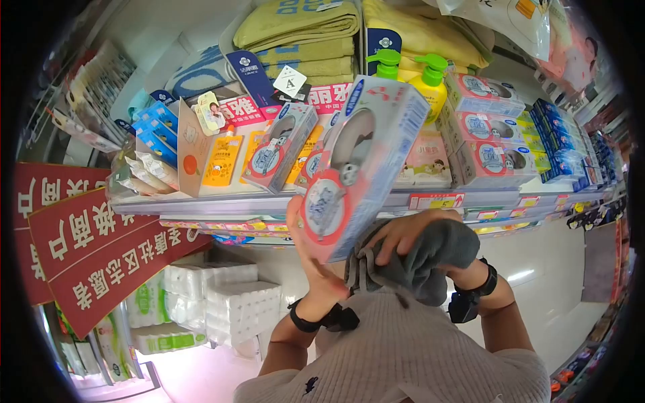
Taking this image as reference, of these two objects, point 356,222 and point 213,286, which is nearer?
point 356,222

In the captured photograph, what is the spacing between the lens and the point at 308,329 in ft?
0.872

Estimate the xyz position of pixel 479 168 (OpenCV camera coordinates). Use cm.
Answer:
(20.6, -4.6, 23.1)

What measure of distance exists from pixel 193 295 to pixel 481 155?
1.176 meters

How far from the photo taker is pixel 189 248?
1004 millimetres

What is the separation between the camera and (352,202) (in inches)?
5.96

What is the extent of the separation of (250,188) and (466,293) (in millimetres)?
379

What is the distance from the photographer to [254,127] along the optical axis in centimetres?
38.8

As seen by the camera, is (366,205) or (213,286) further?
(213,286)

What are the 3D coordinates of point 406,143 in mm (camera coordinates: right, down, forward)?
(58, -45, 146)

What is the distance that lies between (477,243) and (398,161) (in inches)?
3.48

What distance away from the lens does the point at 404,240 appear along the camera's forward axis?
0.137 metres

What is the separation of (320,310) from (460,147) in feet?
1.030

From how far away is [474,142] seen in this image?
9.54 inches

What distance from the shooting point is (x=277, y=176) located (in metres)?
0.298

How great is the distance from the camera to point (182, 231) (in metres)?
0.963

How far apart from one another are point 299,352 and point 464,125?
0.458m

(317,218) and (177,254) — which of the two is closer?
(317,218)

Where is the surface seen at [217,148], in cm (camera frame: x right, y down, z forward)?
(-23.5, -11.1, 37.3)

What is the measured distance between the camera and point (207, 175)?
14.11 inches

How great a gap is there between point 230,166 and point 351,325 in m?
0.346
